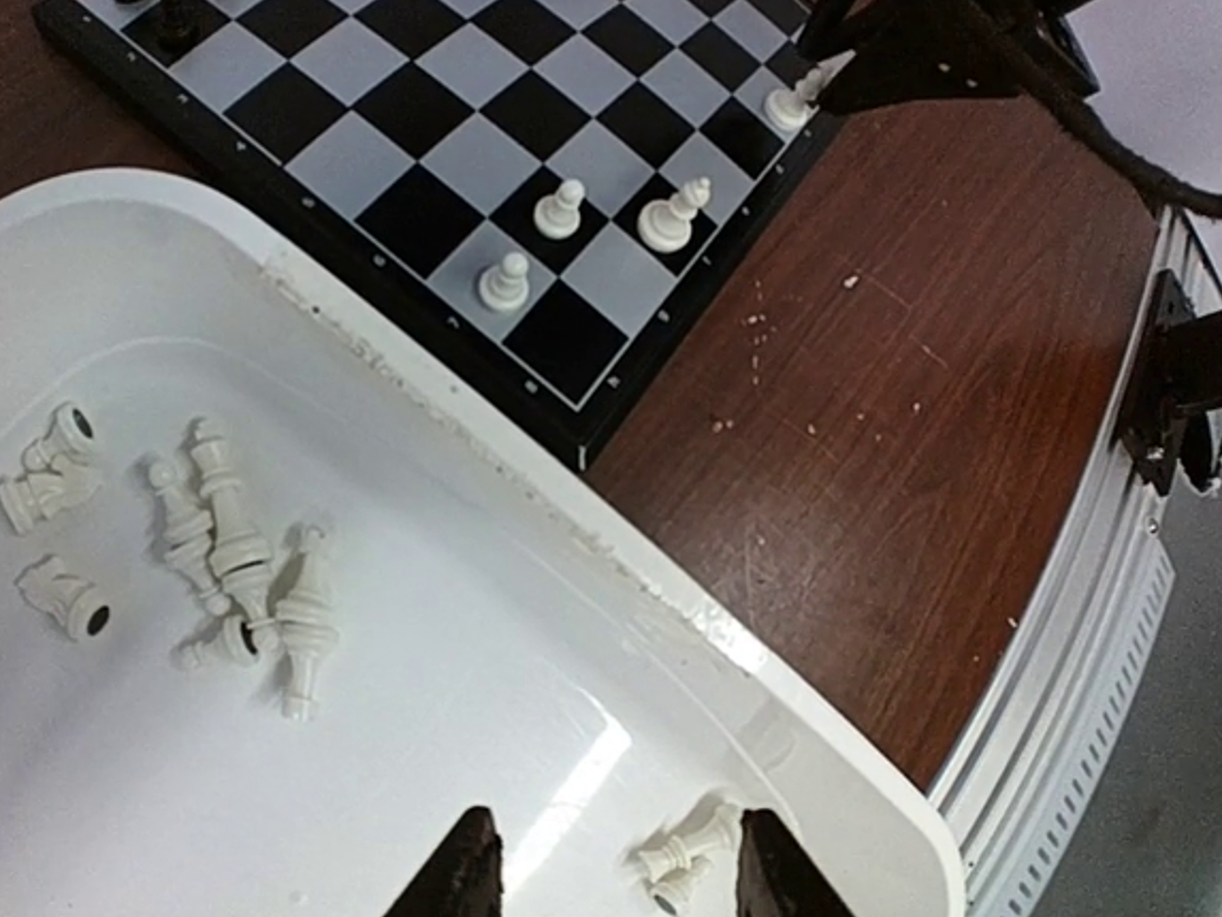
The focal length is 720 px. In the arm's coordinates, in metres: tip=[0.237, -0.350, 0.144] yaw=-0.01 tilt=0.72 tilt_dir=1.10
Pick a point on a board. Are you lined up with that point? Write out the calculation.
Board: pixel (389, 97)
Spot straight below the gripper: (469, 722)
Offset right in the image ~ -0.046 m
Offset up in the image ~ 0.206 m
Image right, in the arm's axes = (cos(yaw), sin(yaw)) = (cos(-0.01), sin(-0.01)) = (1.000, -0.010)
Image up, in the arm's axes = (-sin(yaw), cos(yaw)) = (0.010, 1.000)
Move = offset right * image right + offset up * image up = -0.046 * (1.000, -0.010) + 0.206 * (0.010, 1.000) = (-0.044, 0.206) m
Target = tip + move = (0.237, -0.350) + (-0.044, 0.206) = (0.193, -0.144) m
Length of the move = sqrt((-0.044)**2 + 0.206**2) = 0.211 m
Lined up (within 0.02 m)? 0.211 >= 0.02, so no
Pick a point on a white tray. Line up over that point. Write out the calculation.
White tray: pixel (118, 807)
Spot straight below the gripper: (469, 722)
Offset right in the image ~ -0.114 m
Offset up in the image ~ -0.033 m
Image right, in the arm's axes = (cos(yaw), sin(yaw)) = (cos(-0.01), sin(-0.01)) = (1.000, -0.010)
Image up, in the arm's axes = (-sin(yaw), cos(yaw)) = (0.010, 1.000)
Move = offset right * image right + offset up * image up = -0.114 * (1.000, -0.010) + (-0.033) * (0.010, 1.000) = (-0.114, -0.032) m
Target = tip + move = (0.237, -0.350) + (-0.114, -0.032) = (0.123, -0.382) m
Length of the move = sqrt((-0.114)**2 + (-0.032)**2) = 0.118 m
Lined up already (within 0.02 m)? 0.118 >= 0.02, so no
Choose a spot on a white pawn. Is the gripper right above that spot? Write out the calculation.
White pawn: pixel (664, 220)
Spot straight below the gripper: (469, 722)
Offset right in the image ~ 0.055 m
Offset up in the image ~ 0.169 m
Image right, in the arm's axes = (cos(yaw), sin(yaw)) = (cos(-0.01), sin(-0.01)) = (1.000, -0.010)
Image up, in the arm's axes = (-sin(yaw), cos(yaw)) = (0.010, 1.000)
Move = offset right * image right + offset up * image up = 0.055 * (1.000, -0.010) + 0.169 * (0.010, 1.000) = (0.057, 0.168) m
Target = tip + move = (0.237, -0.350) + (0.057, 0.168) = (0.294, -0.182) m
Length of the move = sqrt(0.057**2 + 0.168**2) = 0.177 m
Lined up (within 0.02 m)? 0.177 >= 0.02, so no
